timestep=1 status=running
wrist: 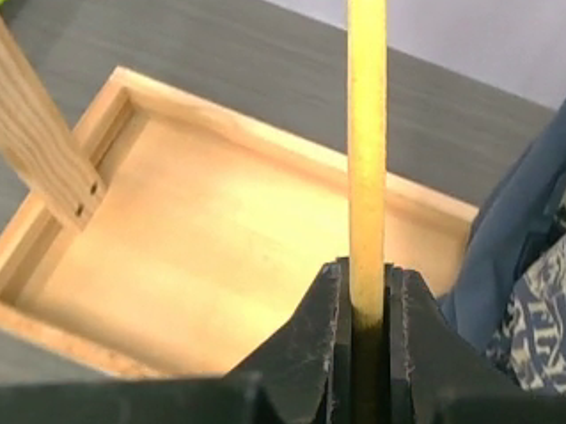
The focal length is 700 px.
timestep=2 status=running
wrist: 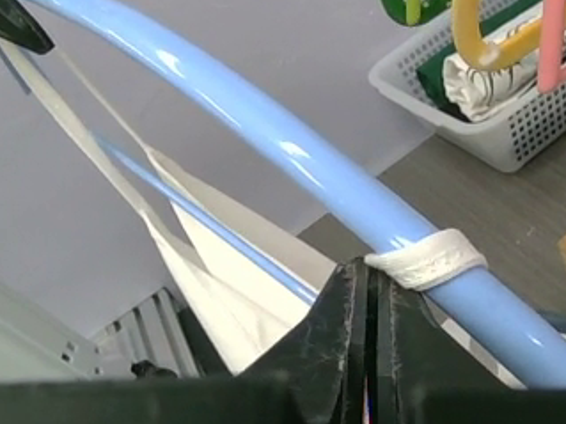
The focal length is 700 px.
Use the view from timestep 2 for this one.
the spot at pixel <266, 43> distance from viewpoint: 85.0 centimeters.
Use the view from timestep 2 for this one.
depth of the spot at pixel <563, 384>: 11.6 centimeters.
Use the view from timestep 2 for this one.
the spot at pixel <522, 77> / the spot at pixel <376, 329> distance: 71.0 centimeters.
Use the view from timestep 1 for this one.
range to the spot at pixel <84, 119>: 61.6 centimeters.
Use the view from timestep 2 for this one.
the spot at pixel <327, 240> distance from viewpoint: 86.3 centimeters.
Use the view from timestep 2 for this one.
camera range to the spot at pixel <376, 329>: 11.6 centimeters.
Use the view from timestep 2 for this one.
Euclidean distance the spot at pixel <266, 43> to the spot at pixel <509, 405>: 84.5 centimeters.
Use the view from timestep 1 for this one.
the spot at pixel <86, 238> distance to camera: 62.4 centimeters.
